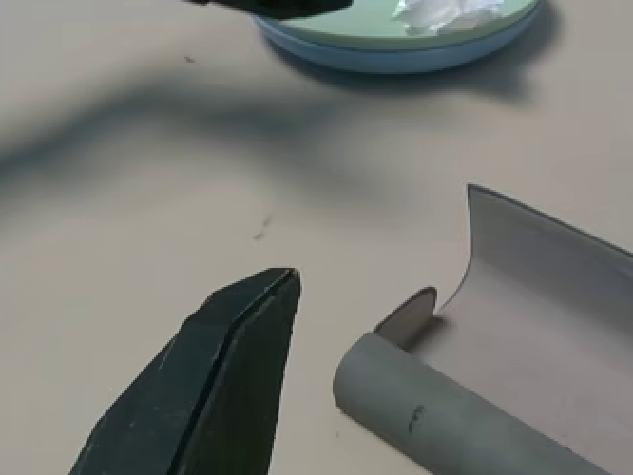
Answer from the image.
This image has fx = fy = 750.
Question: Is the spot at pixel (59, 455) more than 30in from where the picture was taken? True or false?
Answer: false

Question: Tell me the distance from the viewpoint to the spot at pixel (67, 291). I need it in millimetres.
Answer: 323mm

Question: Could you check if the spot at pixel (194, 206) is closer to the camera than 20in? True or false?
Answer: true

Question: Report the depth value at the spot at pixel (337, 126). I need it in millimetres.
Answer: 397mm

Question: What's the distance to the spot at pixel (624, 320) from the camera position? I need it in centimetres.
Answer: 25.8cm

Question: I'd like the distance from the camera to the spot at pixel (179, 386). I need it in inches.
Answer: 3.6in

